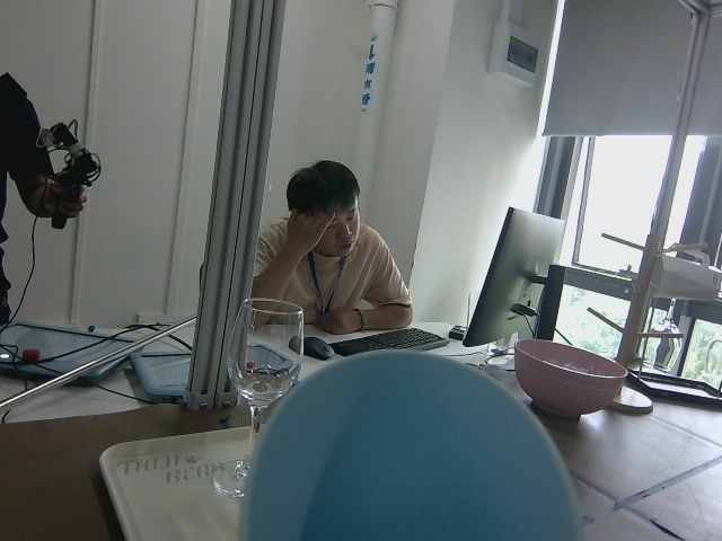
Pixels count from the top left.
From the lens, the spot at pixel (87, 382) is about 0.942 meters away.
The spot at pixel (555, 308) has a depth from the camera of 1.357 meters.
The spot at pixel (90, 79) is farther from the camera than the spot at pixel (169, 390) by 1.337 meters.
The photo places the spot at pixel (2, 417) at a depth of 0.779 meters.
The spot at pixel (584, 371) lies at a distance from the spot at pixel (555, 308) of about 0.342 meters.
